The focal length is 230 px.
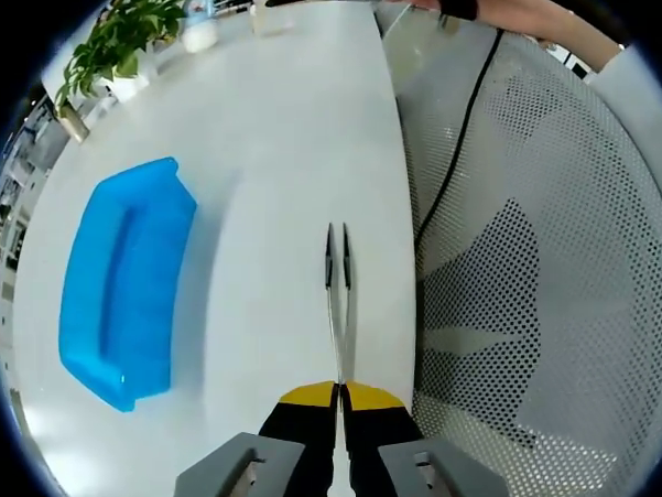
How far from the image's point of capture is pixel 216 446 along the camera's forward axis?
0.107 metres

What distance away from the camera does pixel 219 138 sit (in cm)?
21.2

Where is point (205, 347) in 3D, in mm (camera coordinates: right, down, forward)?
(-90, 68, 136)

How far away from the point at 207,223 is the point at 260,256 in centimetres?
6.0

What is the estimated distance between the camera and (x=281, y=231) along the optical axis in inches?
6.62

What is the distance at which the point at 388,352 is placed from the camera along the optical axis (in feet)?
0.447

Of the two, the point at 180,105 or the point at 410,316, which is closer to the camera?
the point at 410,316

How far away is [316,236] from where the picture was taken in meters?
0.166

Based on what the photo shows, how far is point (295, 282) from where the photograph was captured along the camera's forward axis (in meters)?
0.154

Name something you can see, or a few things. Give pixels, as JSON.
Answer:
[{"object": "container", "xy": [126, 281]}, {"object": "black cable", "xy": [456, 154]}]

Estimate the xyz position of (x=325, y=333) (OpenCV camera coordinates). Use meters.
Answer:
(-0.004, 0.054, 0.142)

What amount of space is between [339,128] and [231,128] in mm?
119

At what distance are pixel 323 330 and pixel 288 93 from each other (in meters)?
0.272

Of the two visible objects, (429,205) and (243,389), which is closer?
(243,389)

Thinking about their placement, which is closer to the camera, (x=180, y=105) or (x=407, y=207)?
(x=407, y=207)

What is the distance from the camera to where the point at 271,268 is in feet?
0.518

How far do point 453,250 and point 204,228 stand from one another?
7.92 inches

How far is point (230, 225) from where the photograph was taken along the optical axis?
17.1cm
